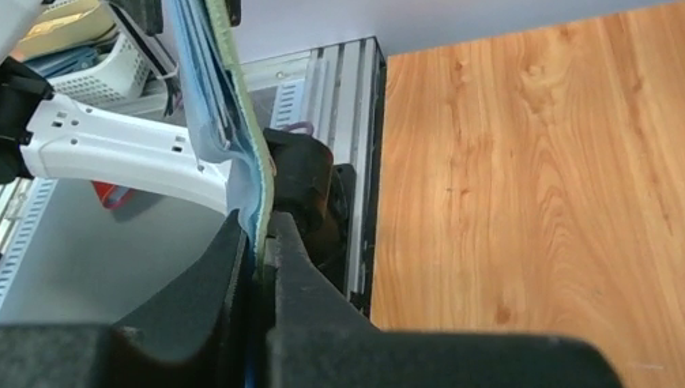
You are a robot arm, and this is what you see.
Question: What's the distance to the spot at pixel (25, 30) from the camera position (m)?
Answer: Approximately 0.351 m.

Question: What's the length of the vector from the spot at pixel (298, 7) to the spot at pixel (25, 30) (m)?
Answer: Approximately 0.430 m.

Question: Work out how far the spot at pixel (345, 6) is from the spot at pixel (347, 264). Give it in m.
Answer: Approximately 0.337 m.

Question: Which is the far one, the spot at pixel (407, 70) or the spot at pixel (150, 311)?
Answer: The spot at pixel (407, 70).

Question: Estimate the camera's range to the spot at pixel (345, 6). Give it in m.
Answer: Approximately 0.725 m.

